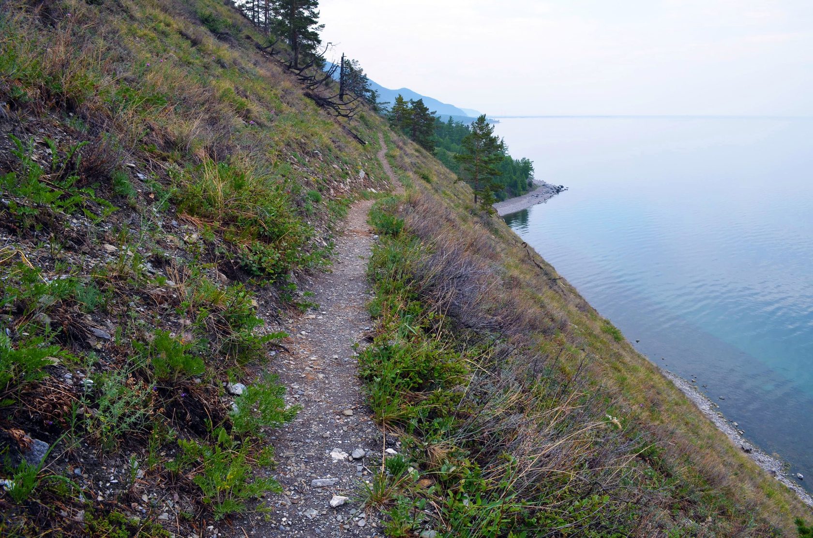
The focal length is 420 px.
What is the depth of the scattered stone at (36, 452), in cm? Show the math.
Opposite edges: (43, 441), (28, 464)
Actual size ≈ 14.2 cm
Apparent size = √((43 - 28)² + (464 - 441)²) = 27 px
Distance from the camera = focal length · actual size / apparent size = 420 · 14.2 / 27 = 220.9 cm
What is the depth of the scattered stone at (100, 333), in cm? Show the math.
Opposite edges: (89, 330), (111, 336)
Actual size ≈ 16.7 cm
Apparent size = √((111 - 89)² + (336 - 330)²) = 23 px
Distance from the camera = focal length · actual size / apparent size = 420 · 16.7 / 23 = 305.0 cm
